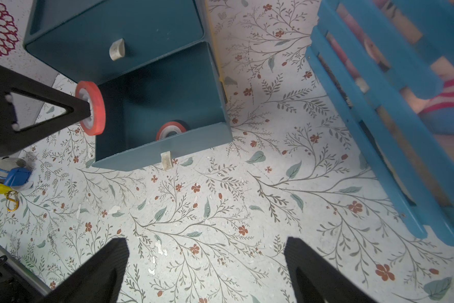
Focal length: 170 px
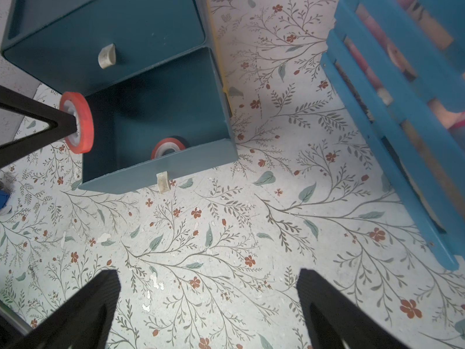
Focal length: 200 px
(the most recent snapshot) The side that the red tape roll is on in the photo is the left.
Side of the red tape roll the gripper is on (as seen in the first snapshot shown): right
